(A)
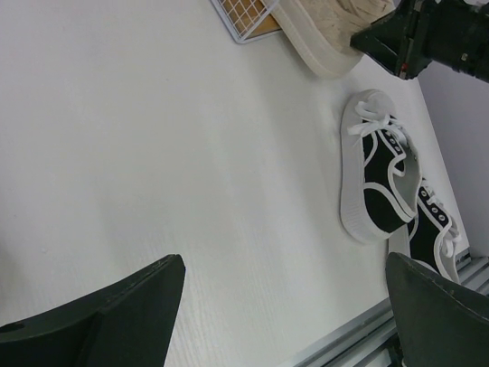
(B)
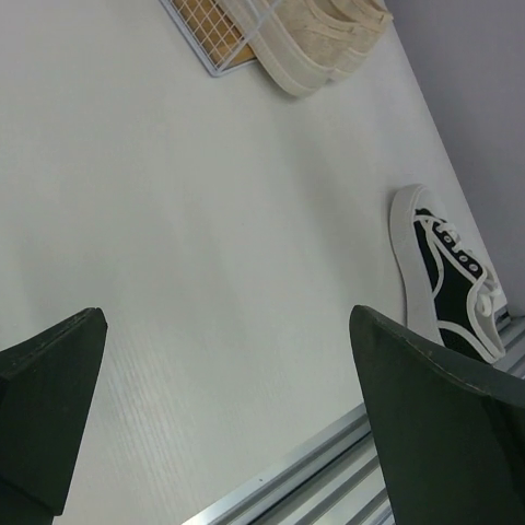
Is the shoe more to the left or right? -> right
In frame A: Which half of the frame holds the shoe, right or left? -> right
